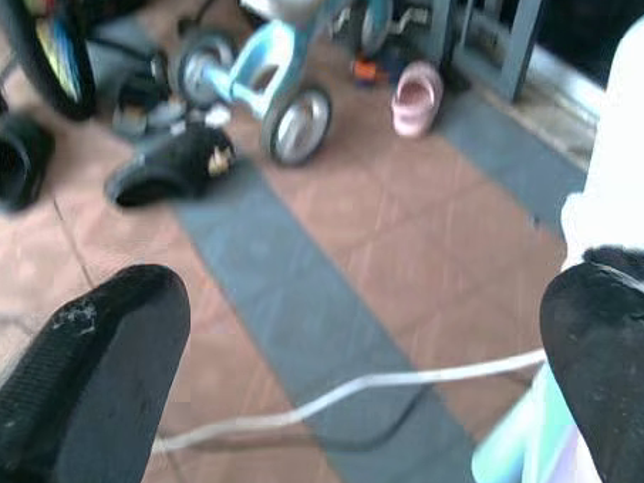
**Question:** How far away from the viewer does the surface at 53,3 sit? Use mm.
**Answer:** 1162 millimeters.

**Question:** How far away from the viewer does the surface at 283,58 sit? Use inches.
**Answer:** 45.1 inches.

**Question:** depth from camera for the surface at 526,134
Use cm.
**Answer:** 119.1 centimeters.

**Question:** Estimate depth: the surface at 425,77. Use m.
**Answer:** 1.202 meters.

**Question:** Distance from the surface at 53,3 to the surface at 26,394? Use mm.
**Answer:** 1301 millimeters.

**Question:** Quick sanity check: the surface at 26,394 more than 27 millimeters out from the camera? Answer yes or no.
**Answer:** Yes.

